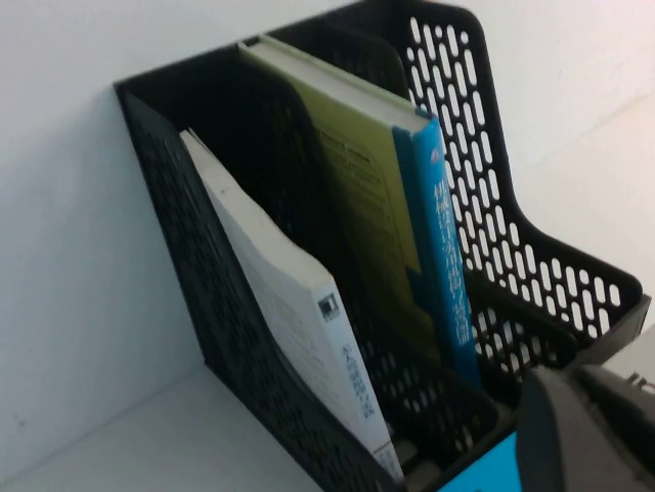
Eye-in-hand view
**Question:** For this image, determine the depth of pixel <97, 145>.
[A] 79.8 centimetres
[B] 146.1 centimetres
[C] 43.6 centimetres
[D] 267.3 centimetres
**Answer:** [C]

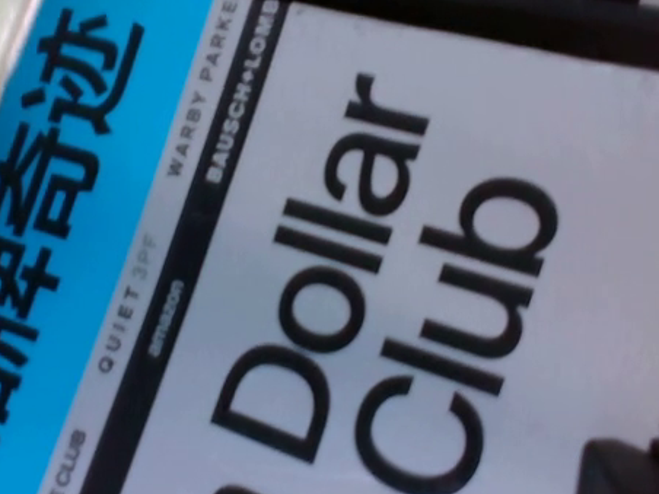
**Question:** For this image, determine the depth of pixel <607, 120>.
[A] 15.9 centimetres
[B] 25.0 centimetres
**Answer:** [A]

